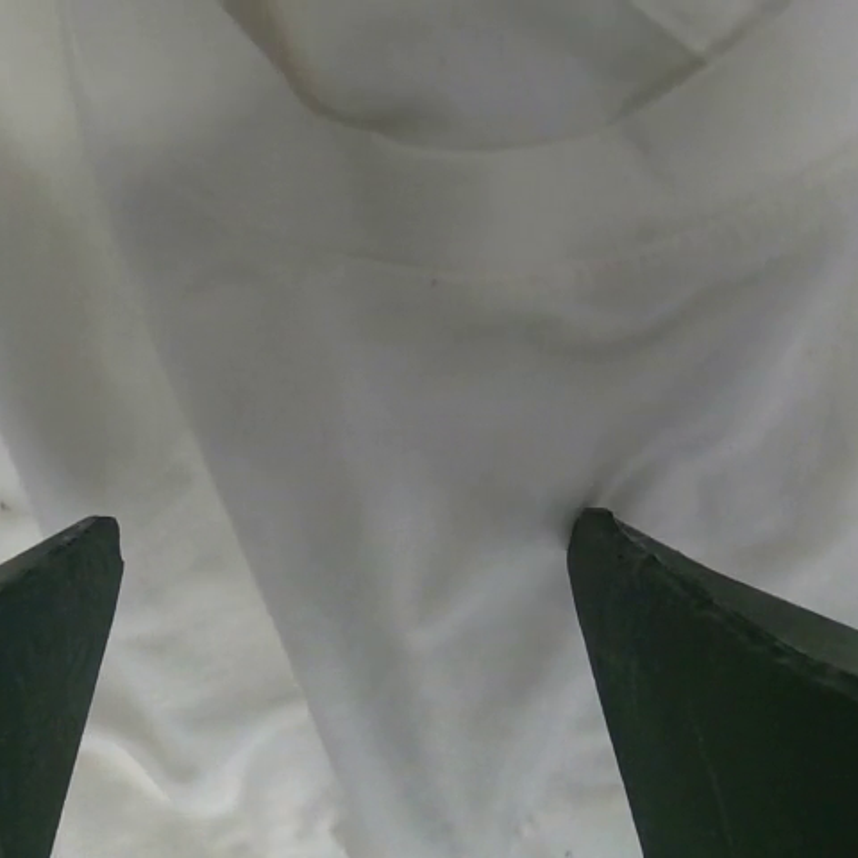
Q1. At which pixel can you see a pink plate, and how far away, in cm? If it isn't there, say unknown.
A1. unknown

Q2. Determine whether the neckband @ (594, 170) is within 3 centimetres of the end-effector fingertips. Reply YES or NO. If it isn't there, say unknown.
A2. NO

